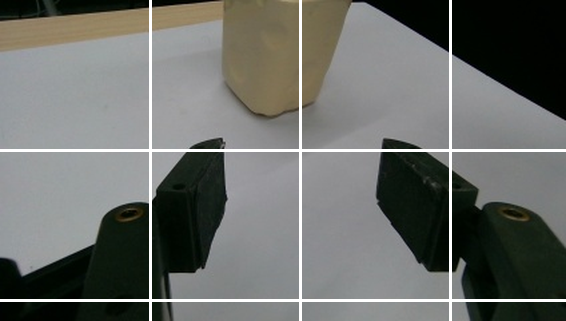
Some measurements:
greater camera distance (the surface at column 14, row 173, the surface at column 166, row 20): surface at column 166, row 20
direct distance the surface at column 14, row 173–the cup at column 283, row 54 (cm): 20.3
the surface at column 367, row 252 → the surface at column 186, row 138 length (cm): 16.8
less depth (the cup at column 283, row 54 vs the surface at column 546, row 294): surface at column 546, row 294
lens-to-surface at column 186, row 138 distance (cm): 24.1
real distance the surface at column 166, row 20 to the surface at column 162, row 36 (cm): 8.5
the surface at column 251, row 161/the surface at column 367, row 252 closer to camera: surface at column 367, row 252
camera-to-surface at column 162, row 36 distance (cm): 33.3
